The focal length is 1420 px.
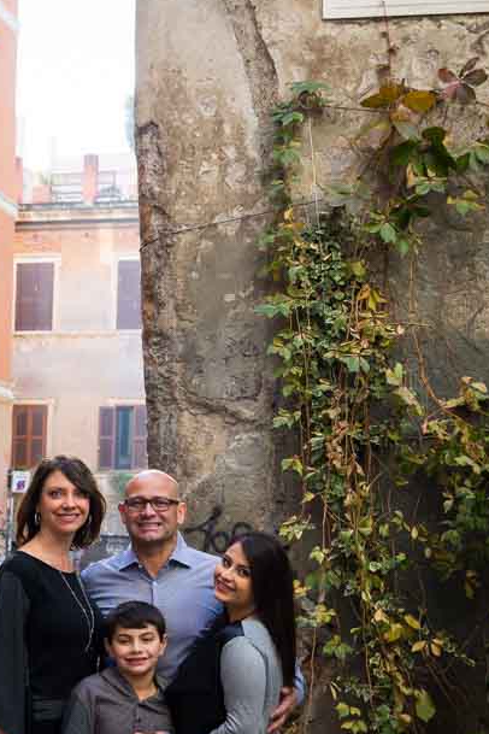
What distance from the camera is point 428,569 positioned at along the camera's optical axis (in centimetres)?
486

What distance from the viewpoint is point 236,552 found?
3856mm

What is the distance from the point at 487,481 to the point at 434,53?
153cm

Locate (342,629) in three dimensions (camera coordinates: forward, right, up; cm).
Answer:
(485, 34, -90)

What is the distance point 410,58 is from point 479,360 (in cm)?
110

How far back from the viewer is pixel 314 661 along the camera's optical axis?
4.84 metres

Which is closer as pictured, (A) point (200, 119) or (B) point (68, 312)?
(A) point (200, 119)

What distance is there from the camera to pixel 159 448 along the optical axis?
16.9ft

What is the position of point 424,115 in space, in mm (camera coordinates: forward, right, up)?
(5005, 622, 870)

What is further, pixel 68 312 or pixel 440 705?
pixel 68 312

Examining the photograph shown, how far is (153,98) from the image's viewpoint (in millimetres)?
5298

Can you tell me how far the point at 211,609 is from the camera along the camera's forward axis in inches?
157

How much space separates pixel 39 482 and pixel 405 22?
2273 millimetres

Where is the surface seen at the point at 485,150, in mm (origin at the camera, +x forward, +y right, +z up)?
(4901, 817, 733)

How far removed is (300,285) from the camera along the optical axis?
195 inches

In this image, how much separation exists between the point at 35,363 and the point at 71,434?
1.97 m

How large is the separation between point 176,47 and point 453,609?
89.3 inches

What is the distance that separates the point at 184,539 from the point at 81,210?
28039 mm

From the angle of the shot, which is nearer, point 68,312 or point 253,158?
point 253,158

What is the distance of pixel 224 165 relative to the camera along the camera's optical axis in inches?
204

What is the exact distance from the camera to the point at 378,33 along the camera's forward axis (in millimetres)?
5140
